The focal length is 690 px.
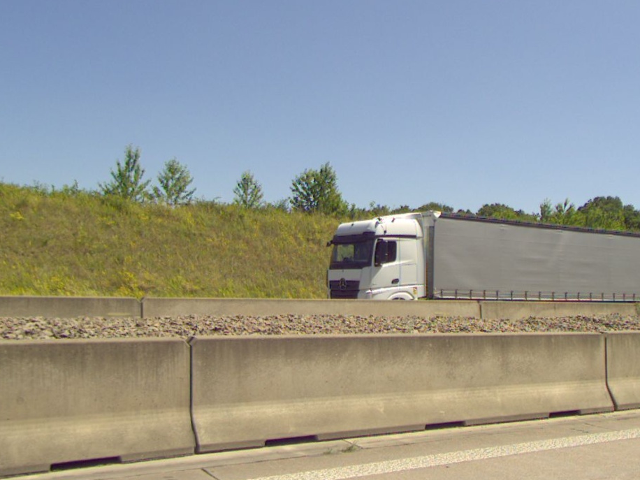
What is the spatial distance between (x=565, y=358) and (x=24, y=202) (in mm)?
28933

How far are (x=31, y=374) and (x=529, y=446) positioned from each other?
4650 mm

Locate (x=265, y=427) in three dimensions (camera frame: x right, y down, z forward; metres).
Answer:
(-0.53, 1.74, 6.56)

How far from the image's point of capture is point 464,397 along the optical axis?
8016 mm

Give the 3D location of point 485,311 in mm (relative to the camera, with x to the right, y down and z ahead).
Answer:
(2878, 1216, 12074)

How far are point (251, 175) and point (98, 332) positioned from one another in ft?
120

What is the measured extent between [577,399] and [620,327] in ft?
4.75

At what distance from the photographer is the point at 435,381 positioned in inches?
310

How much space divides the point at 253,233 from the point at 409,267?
15662 mm

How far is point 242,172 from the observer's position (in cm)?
4328

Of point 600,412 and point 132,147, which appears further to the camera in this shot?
point 132,147

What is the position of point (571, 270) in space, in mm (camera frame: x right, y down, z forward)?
(10120, 1193, 28164)

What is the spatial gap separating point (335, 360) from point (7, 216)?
27800 mm

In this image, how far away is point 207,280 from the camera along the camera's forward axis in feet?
105

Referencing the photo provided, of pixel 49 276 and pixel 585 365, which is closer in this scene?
pixel 585 365

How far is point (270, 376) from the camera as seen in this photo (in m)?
6.78

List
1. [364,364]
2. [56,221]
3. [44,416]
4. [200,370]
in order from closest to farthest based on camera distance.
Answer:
1. [44,416]
2. [200,370]
3. [364,364]
4. [56,221]

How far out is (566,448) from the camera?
6766mm

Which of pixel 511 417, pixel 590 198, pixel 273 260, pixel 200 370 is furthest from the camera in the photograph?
pixel 590 198

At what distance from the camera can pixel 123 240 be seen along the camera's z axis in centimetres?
3241

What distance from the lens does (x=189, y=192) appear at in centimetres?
3958

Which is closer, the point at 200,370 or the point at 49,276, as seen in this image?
the point at 200,370

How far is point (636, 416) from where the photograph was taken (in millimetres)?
8539
